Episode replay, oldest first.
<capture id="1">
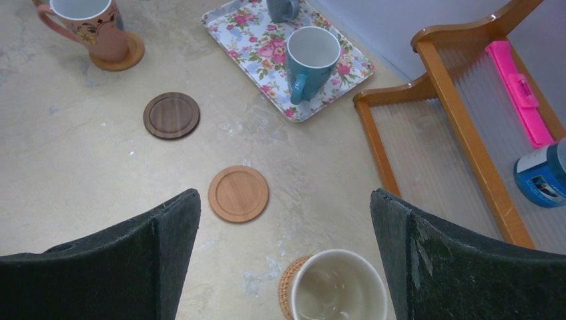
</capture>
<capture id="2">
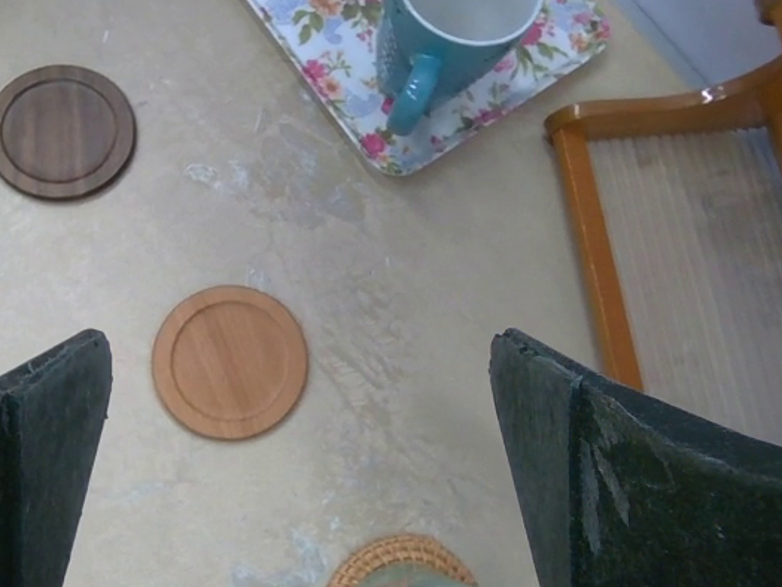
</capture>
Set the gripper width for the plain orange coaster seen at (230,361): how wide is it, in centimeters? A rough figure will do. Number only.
9
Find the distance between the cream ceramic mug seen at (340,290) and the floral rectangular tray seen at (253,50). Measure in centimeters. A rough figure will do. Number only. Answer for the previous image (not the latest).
44
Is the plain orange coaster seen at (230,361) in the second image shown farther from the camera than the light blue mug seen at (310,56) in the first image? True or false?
false
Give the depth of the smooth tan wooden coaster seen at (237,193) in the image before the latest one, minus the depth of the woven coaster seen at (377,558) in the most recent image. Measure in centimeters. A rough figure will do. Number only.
7
